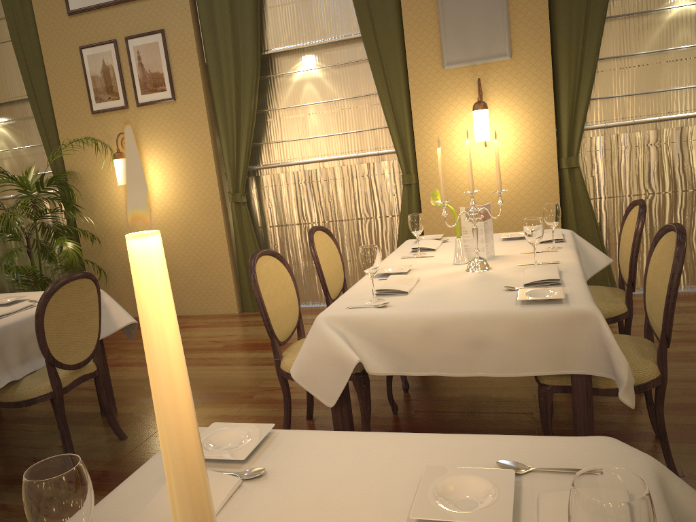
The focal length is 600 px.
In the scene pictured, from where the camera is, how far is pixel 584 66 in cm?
446

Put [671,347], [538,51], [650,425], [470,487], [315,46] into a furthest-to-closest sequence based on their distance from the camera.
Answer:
1. [315,46]
2. [538,51]
3. [671,347]
4. [650,425]
5. [470,487]

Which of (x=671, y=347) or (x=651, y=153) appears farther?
(x=651, y=153)

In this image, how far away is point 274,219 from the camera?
5602 mm

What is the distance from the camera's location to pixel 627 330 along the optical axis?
303 cm

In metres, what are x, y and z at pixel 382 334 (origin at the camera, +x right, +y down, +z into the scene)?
(0.13, 0.28, 2.26)

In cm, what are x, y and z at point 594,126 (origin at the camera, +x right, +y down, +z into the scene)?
(189, -103, 464)

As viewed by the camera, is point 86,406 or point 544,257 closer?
point 544,257

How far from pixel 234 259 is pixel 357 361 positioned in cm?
375

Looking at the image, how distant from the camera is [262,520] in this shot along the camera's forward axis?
104cm

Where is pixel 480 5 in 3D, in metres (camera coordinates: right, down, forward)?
(1.00, -1.92, 4.53)

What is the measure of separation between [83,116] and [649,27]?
4941 millimetres

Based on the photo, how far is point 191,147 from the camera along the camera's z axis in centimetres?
550

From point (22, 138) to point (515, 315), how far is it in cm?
598

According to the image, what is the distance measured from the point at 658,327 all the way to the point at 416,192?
9.63 feet

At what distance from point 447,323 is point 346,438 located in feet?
3.15

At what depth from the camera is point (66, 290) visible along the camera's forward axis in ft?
9.37

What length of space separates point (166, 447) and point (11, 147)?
7.11 metres

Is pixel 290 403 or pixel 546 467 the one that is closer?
pixel 546 467

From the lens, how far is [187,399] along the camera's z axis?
294 millimetres

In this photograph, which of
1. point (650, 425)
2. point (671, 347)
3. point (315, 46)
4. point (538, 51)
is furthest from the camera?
point (315, 46)

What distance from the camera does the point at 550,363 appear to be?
2114 millimetres

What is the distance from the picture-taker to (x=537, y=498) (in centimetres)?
101
